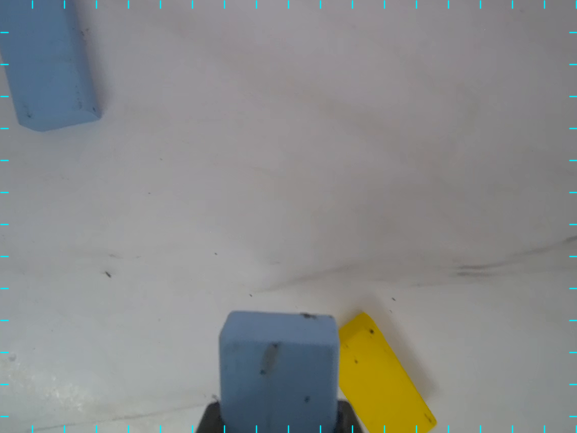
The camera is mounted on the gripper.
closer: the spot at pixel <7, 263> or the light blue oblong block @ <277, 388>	The light blue oblong block @ <277, 388>
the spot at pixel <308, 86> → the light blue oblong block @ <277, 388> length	13.5 centimeters
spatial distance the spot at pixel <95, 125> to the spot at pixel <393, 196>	14.8 centimeters
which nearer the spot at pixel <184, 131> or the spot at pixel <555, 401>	The spot at pixel <184, 131>
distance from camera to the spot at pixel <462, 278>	18.5 centimeters
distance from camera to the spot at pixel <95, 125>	15.5 centimeters
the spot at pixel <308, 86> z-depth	17.1 centimeters
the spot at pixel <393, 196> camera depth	17.8 centimeters
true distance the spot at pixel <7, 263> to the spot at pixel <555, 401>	29.3 centimeters
